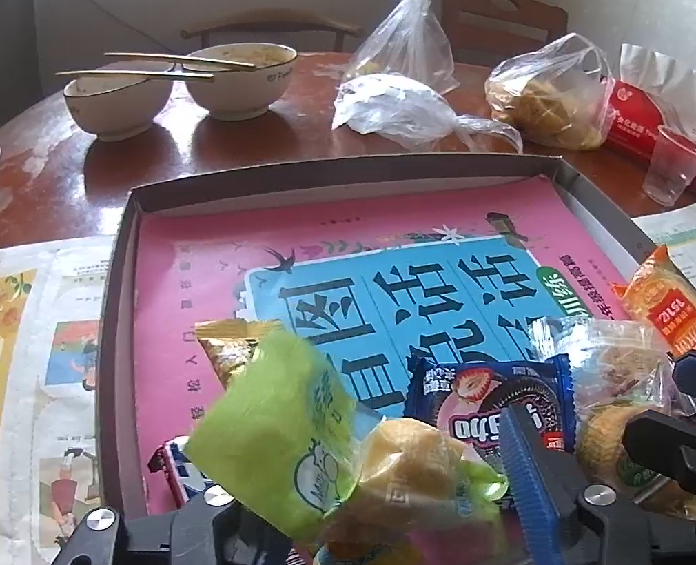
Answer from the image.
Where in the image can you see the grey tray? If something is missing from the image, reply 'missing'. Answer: (114, 314)
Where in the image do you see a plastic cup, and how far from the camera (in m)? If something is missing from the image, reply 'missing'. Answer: (674, 162), 0.333 m
